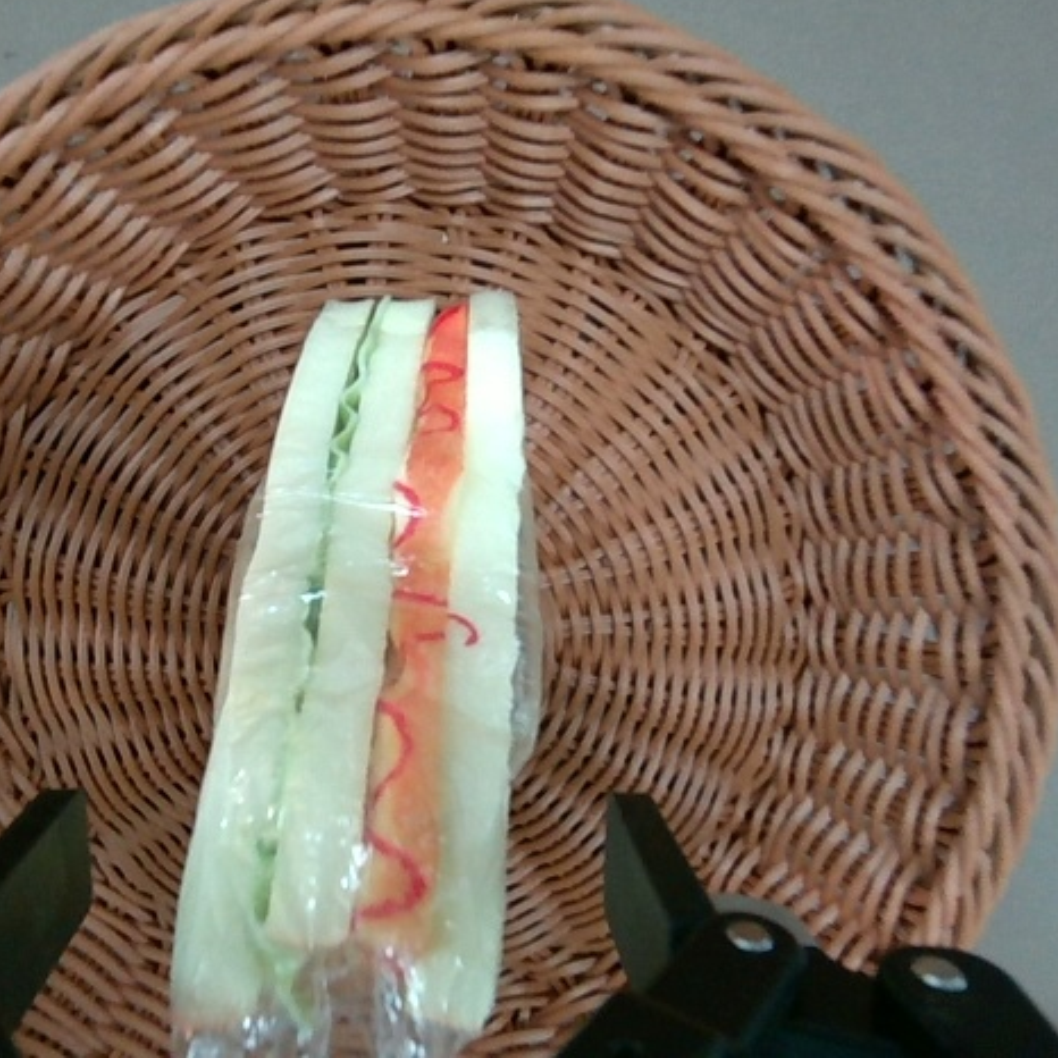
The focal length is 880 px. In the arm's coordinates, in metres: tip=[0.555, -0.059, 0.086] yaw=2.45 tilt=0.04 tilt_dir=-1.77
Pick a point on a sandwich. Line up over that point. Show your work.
Sandwich: pixel (366, 716)
Spot straight below the gripper: (354, 807)
Error right in the picture ≈ 0.004 m
Error up in the picture ≈ 0.024 m
Picture right, in the arm's axes = (cos(yaw), sin(yaw)) = (cos(2.45), sin(2.45)) = (-0.770, 0.638)
Picture up, in the arm's axes = (-sin(yaw), cos(yaw)) = (-0.638, -0.770)
Move = error right × picture right + error up × picture up = 0.004 × (-0.770, 0.638) + 0.024 × (-0.638, -0.770) = (-0.018, -0.016) m
Target = tip + move = (0.555, -0.059) + (-0.018, -0.016) = (0.537, -0.075) m
Length of the move = √((-0.018)² + (-0.016)²) = 0.024 m
Lined up before the move (within 0.02 m)? 0.024 ≥ 0.02, so no
